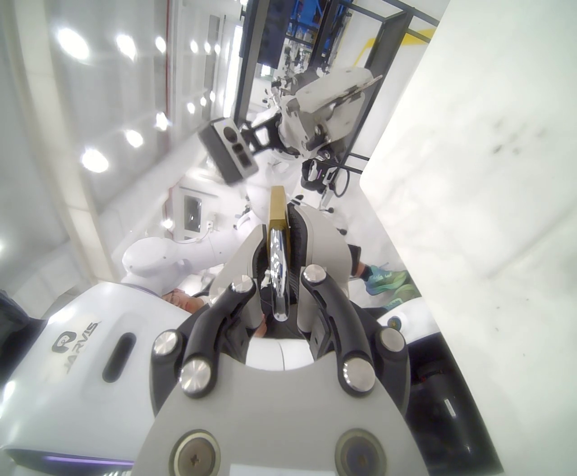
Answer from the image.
Prompt: dist the spot at pixel <322, 468> to the padlock at <276, 211>? A rough figure will do. Spell it out.
Response: ten centimetres

Prompt: How far is it from the spot at pixel <64, 405> over to the spot at pixel <114, 148>? A rough figure will do. Spell it out.
Response: four hundred twenty-six centimetres

Prompt: Can you measure the spot at pixel <397, 405> to the spot at pixel <411, 188>? A rough figure will do. Spell it out.
Response: forty centimetres

Prompt: Please tell me the depth of the padlock at <276, 211> as seen from the camera. A rough figure will do. Spell it out.
Response: twelve centimetres

Prompt: What is the depth value of the spot at pixel <114, 148>? A rough figure will do. Spell it out.
Response: three hundred thirty-nine centimetres

Prompt: camera to the spot at pixel <491, 138> distance pls
A rough figure will do. Spell it out.
Response: twenty-five centimetres

Prompt: the spot at pixel <411, 188> further from lens than the spot at pixel <397, 405>
(Y/N)
Response: Y

Prompt: Camera-wise, the spot at pixel <322, 468> or the spot at pixel <64, 405>, which is closer?
Response: the spot at pixel <322, 468>

